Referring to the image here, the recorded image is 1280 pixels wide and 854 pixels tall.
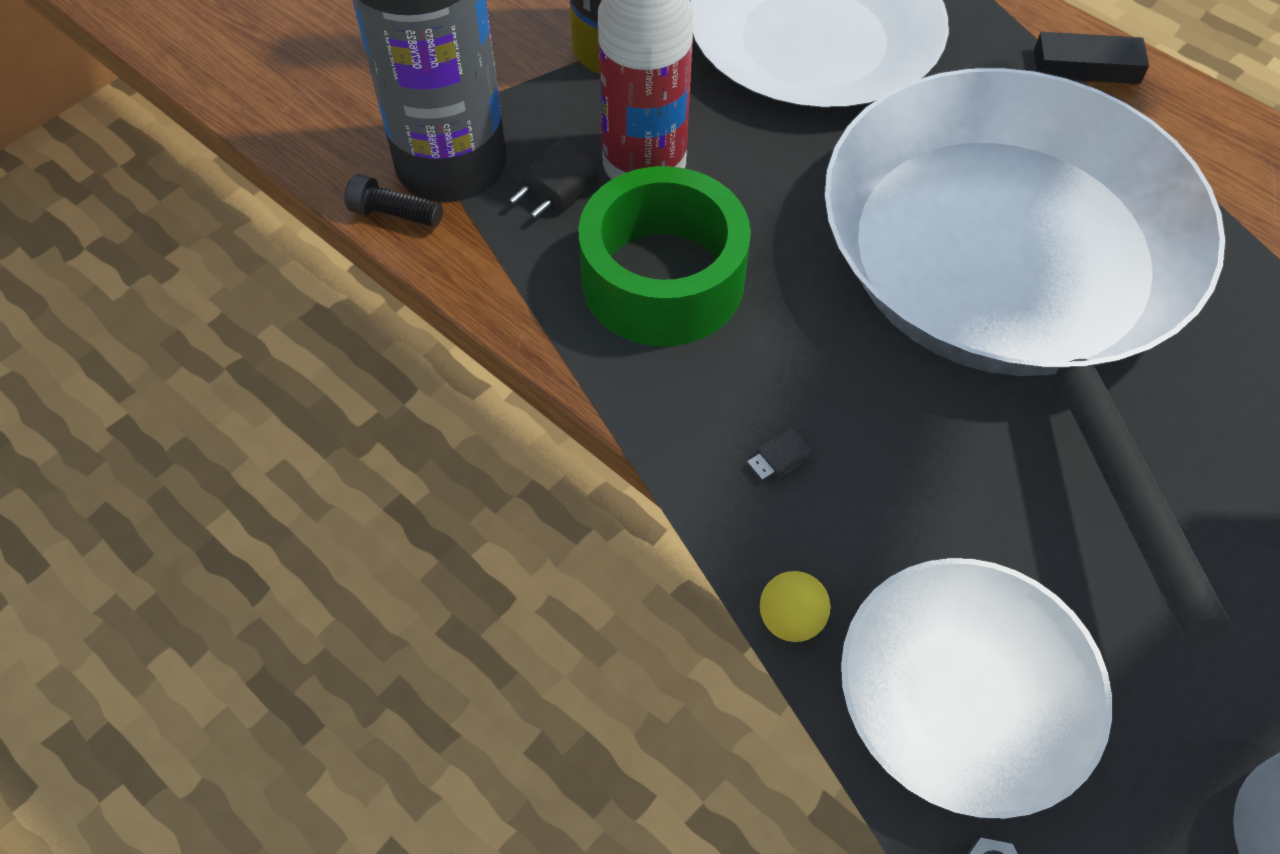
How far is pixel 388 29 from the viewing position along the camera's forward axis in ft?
2.131

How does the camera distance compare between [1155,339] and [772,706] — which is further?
[772,706]

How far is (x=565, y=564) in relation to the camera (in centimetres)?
148.9

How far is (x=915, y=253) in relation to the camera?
0.740m

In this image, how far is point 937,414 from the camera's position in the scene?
2.237 ft

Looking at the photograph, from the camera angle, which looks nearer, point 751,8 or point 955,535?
point 955,535

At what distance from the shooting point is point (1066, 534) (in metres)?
0.641

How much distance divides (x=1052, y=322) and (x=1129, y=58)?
0.240 meters

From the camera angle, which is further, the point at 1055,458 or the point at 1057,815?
the point at 1055,458

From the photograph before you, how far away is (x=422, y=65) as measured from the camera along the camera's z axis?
66.9 centimetres

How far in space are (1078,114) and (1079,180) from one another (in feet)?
0.141

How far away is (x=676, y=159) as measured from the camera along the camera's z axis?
75.9 cm

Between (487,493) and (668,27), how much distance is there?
0.957m

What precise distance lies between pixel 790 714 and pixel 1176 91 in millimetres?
836

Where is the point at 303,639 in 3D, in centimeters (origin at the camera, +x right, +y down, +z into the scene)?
(-41.7, 26.3, 143.5)

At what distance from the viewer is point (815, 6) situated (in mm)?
863

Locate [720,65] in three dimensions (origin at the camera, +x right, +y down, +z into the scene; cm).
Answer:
(5.6, -25.0, 80.1)
